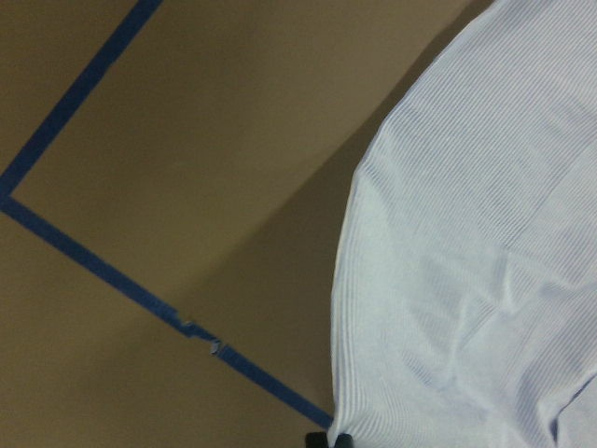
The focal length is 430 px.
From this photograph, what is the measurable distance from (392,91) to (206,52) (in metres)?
0.113

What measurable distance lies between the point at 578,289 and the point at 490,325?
0.236ft

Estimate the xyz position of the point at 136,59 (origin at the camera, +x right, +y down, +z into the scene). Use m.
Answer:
(-0.090, -0.093, 0.240)

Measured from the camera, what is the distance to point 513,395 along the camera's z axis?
1.005 feet

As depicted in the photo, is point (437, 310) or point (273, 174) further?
point (437, 310)

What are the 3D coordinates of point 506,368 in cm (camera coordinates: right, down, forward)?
(14.5, 9.9, 30.3)

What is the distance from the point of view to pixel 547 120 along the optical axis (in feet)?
0.931

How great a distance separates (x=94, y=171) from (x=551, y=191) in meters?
0.290

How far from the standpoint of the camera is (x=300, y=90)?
258mm

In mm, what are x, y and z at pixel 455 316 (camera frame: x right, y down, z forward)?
(104, 60, 288)

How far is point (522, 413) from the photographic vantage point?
0.307 m

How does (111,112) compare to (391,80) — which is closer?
(111,112)

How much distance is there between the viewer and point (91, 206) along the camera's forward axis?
0.248m

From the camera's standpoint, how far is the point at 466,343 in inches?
11.54

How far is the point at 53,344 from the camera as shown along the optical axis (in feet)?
0.837

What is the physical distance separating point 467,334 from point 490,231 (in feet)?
0.234

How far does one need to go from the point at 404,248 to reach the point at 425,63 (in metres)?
0.116

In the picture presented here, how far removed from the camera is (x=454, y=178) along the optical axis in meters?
0.278

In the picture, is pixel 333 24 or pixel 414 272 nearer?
pixel 333 24

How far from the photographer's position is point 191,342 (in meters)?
0.270

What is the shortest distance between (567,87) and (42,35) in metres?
0.317
